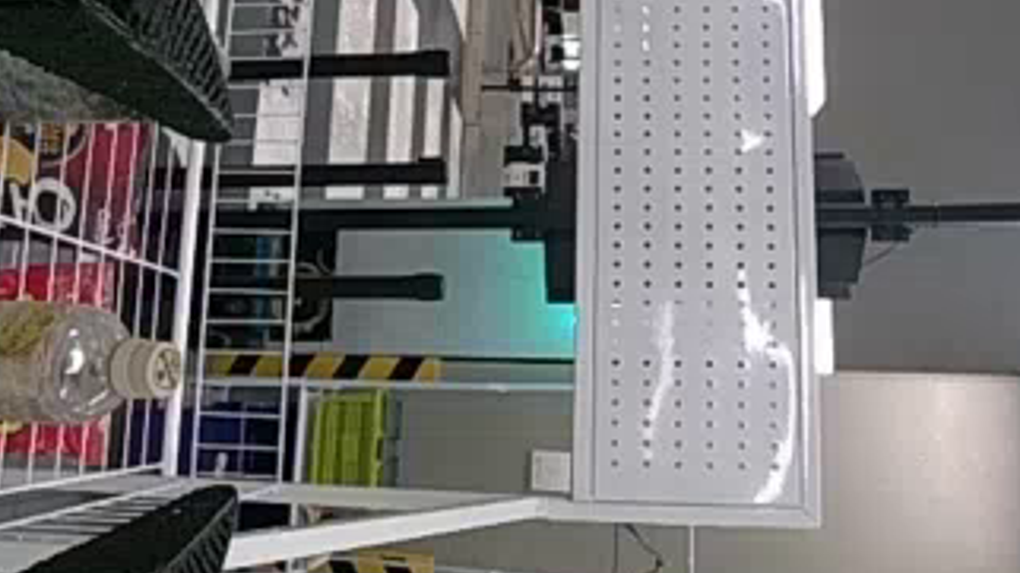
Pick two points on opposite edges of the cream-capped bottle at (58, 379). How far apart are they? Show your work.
Actual size ≈ 6.1 cm
Endpoints: (58, 302), (58, 422)
Size in the image = 422 - 302 = 120 px
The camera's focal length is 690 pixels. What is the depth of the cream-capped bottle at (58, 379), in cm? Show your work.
Depth = focal length * actual size / size in the image = 690 * 6.1 / 120 = 35.1 cm
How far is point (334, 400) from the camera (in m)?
1.933
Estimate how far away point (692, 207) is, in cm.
56.4
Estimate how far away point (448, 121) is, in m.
5.827
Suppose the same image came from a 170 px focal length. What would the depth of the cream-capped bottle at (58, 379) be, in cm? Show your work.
Depth = focal length * actual size / size in the image = 170 * 6.1 / 120 = 8.6 cm
